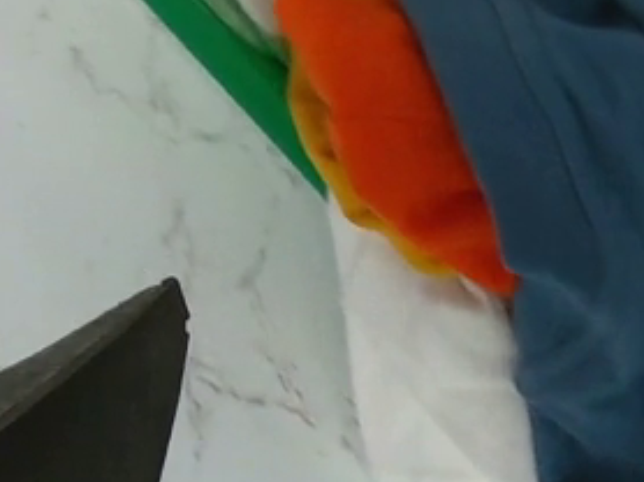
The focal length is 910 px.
Question: Compute the norm of the vector from the white cloth at 415,413 to the bright orange t-shirt at 397,123.
Answer: 90 mm.

Question: Checking: how far is the white cloth at 415,413 from my camera right now?
Answer: 262 mm.

Question: What's the camera's distance to the bright orange t-shirt at 397,123?
Answer: 219 mm.

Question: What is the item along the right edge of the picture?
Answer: It is a piece of dark blue fabric, possibly a garment.

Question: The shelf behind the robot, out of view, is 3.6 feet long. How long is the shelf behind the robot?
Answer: 3.6 feet

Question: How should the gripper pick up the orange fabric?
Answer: Pinch a raised fold of it and lift slowly, since the blue fabric lies against it and could be dragged along.

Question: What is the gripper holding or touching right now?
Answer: Nothing that can be seen

